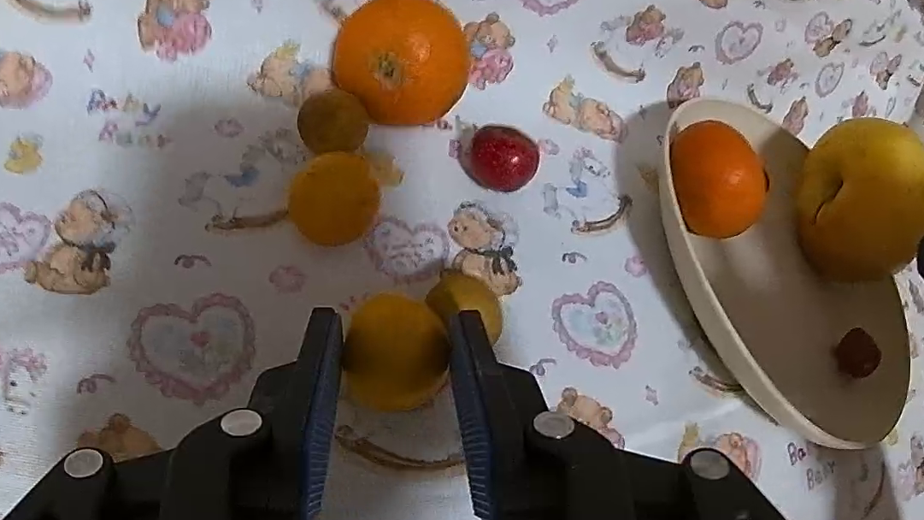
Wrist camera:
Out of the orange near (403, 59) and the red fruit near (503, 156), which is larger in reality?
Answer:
The orange.
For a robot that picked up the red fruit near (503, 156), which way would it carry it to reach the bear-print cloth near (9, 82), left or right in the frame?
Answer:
Left.
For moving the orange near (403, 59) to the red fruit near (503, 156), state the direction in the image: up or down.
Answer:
Down.
